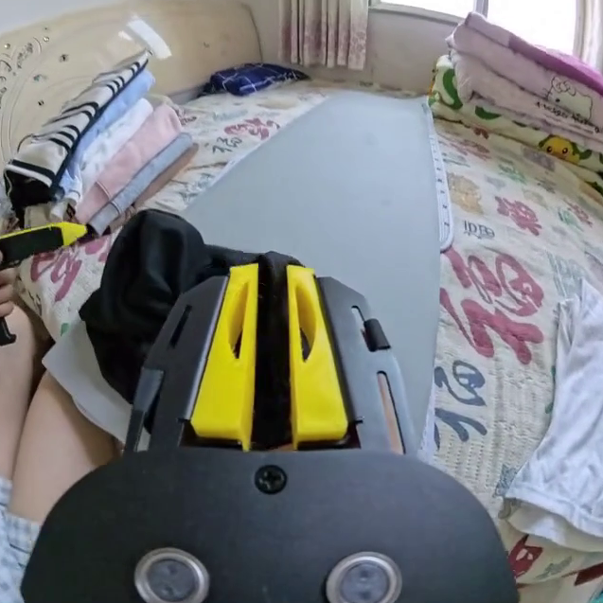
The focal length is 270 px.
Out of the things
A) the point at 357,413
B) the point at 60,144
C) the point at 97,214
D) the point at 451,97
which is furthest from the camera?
the point at 451,97

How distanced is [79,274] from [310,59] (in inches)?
81.91

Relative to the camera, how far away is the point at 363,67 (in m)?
1.371

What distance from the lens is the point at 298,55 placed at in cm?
147.1

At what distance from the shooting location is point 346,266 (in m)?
0.429

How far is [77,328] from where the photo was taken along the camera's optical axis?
32.9 centimetres

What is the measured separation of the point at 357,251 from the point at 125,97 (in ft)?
1.967

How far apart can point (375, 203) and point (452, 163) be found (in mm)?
430

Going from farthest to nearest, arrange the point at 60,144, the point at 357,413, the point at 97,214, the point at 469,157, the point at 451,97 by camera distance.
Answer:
the point at 451,97, the point at 469,157, the point at 97,214, the point at 60,144, the point at 357,413

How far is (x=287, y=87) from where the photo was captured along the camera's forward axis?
137.9 centimetres

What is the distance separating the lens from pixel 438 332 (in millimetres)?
377

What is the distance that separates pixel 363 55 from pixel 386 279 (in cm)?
186.8

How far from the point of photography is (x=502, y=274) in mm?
446

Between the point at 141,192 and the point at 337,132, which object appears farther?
the point at 337,132

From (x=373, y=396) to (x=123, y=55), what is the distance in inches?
68.79

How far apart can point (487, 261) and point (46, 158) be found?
2.763 feet

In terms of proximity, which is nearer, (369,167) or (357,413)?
(357,413)

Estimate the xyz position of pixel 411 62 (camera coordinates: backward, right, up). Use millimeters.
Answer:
(-1313, 821, 1615)

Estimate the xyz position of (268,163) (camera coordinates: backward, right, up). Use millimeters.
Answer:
(-648, -84, 366)

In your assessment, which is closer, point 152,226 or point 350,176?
point 152,226

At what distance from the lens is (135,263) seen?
31.1cm

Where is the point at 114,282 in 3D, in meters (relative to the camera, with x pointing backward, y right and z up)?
(-0.300, -0.247, 0.020)

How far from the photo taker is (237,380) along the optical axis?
7.1 cm
